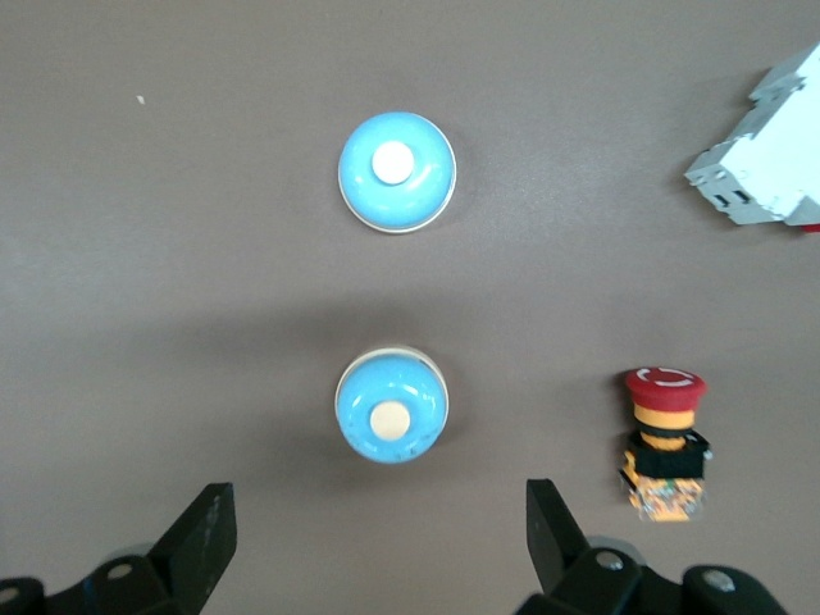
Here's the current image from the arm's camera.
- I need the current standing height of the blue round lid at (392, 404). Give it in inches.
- 1.5 inches
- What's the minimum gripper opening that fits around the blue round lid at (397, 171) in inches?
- 2.3 inches
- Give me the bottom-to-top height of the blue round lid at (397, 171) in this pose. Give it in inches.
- 1.6 inches
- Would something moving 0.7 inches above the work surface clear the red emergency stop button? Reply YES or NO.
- NO
